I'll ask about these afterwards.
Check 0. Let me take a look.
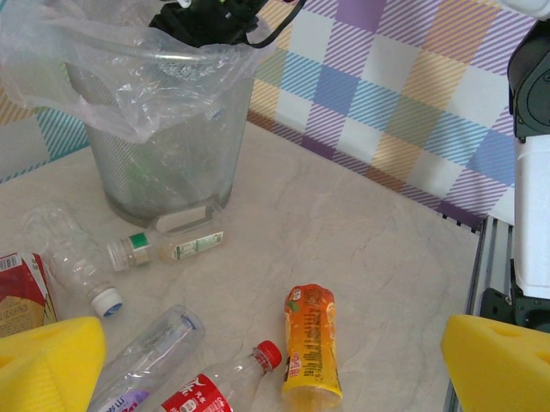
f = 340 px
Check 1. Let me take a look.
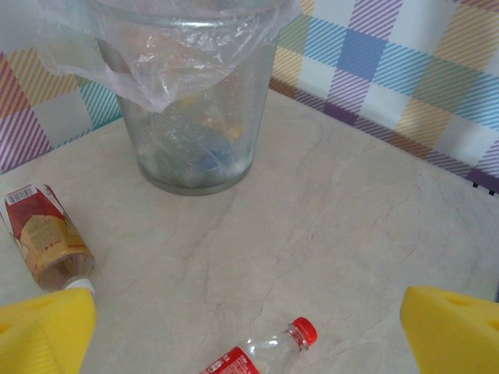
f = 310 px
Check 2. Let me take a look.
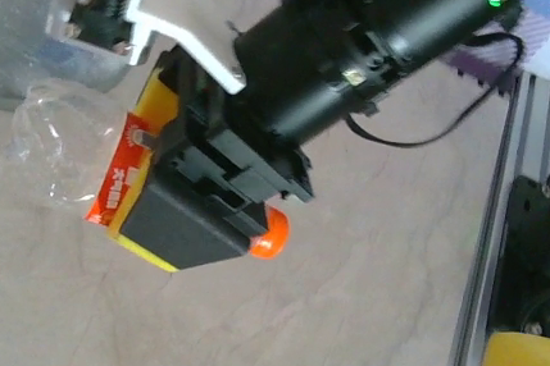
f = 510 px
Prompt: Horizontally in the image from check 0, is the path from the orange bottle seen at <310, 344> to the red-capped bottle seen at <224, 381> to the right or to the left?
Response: left

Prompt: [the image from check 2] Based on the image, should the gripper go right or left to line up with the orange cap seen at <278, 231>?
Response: right

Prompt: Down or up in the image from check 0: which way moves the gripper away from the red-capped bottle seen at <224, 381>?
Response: up

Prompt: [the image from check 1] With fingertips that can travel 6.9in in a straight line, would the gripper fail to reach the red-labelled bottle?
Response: yes

